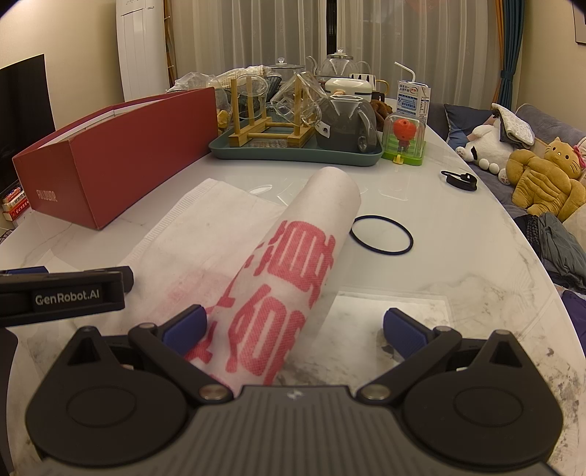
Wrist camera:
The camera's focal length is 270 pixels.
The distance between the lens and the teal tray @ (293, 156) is 36 centimetres.
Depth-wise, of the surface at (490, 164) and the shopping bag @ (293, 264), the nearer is the shopping bag @ (293, 264).
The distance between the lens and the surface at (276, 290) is 14 centimetres.
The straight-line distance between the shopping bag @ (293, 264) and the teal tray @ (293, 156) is 25 centimetres.
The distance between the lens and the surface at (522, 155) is 103 centimetres.
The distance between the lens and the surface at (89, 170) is 21 centimetres.
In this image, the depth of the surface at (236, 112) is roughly 39 centimetres.
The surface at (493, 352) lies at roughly 7 centimetres from the camera.
